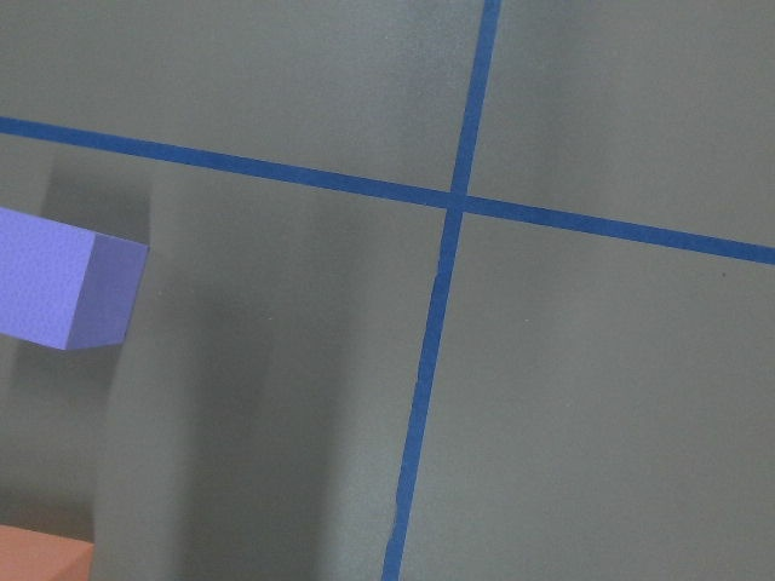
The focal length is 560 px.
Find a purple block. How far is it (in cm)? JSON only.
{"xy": [68, 277], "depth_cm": 27.6}
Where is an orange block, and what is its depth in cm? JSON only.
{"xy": [30, 556], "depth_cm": 30.6}
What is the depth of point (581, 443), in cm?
33.2
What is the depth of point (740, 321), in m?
0.33
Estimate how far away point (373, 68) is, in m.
0.34
